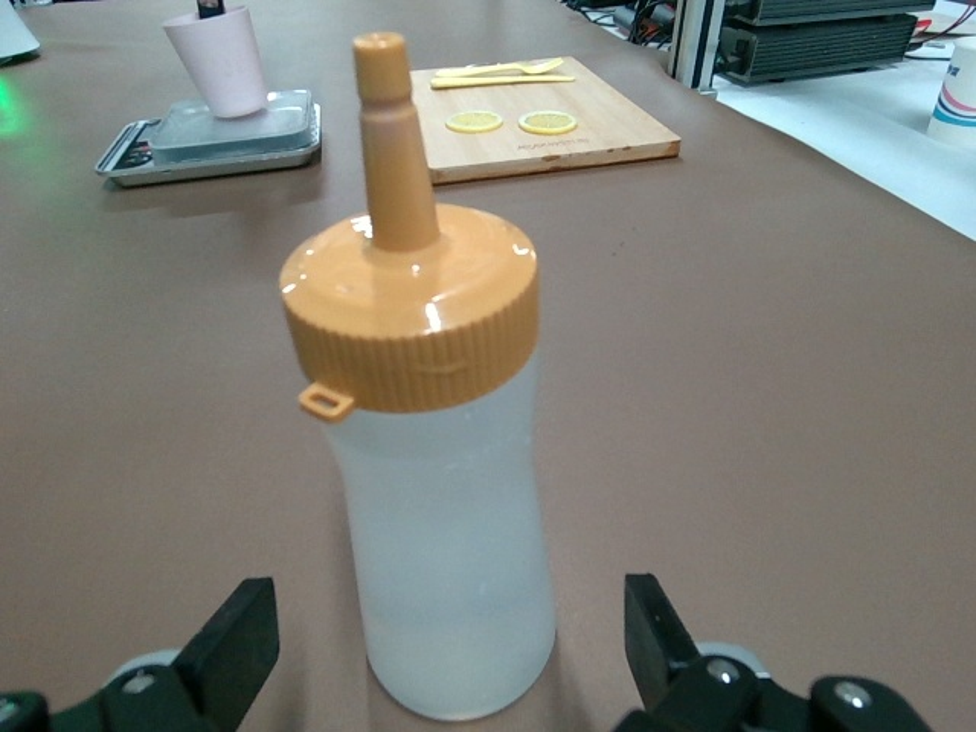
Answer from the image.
sideways and up-down TCP shift to the bottle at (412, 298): 0.4 centimetres left; 7.9 centimetres up.
